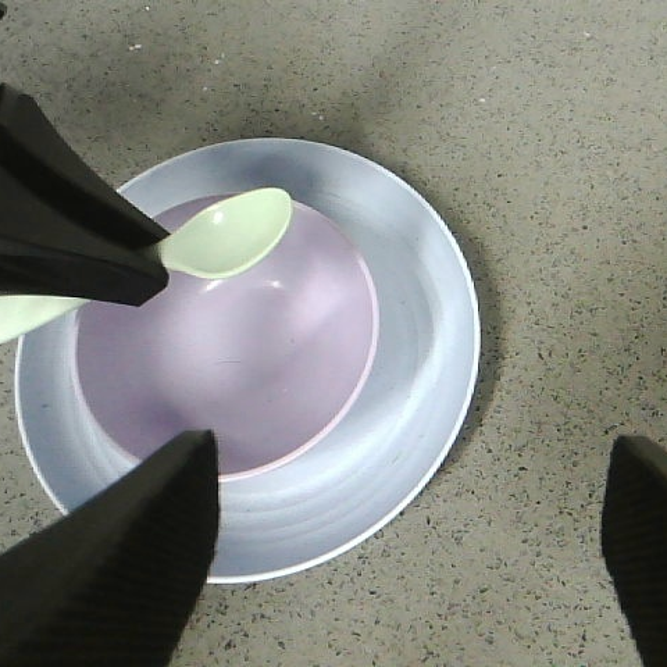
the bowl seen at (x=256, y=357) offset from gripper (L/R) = 7.9 cm to the left
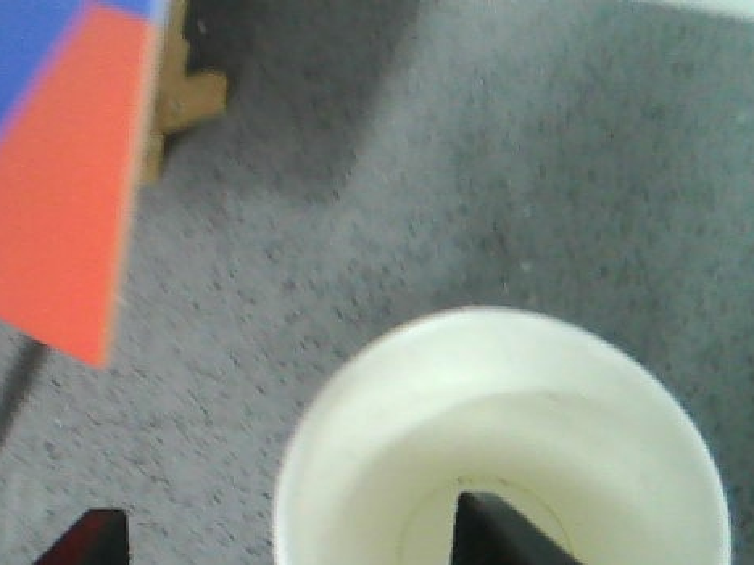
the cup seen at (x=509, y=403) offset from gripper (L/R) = 5.4 cm to the right
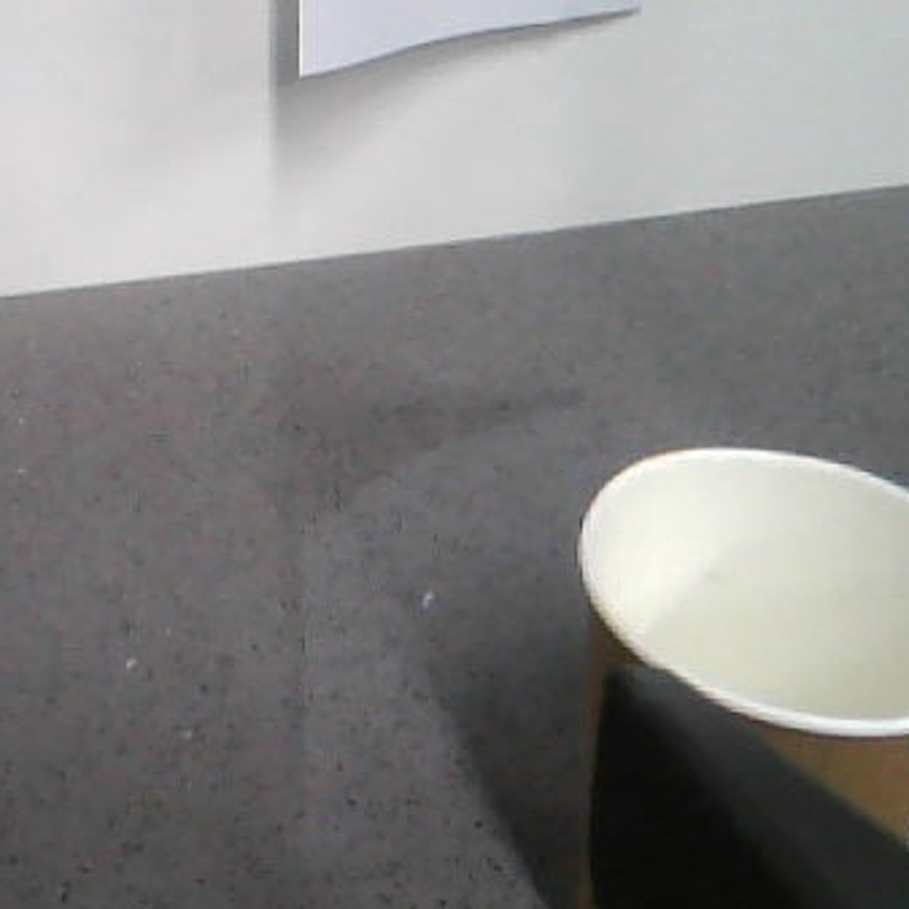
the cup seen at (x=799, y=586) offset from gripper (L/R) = 13.1 cm to the right
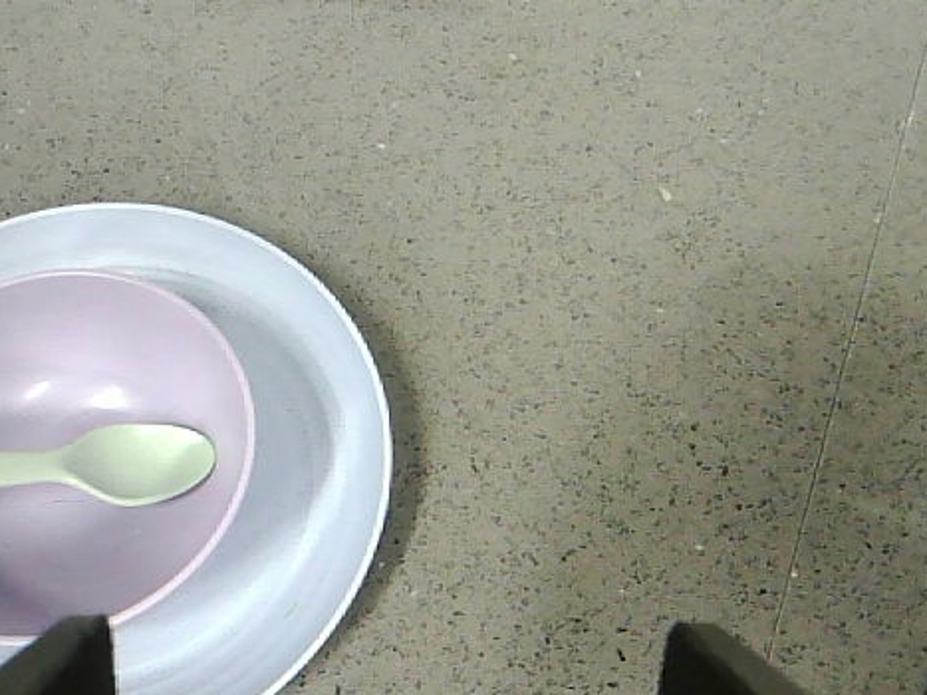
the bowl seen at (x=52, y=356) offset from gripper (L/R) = 12.6 cm to the left
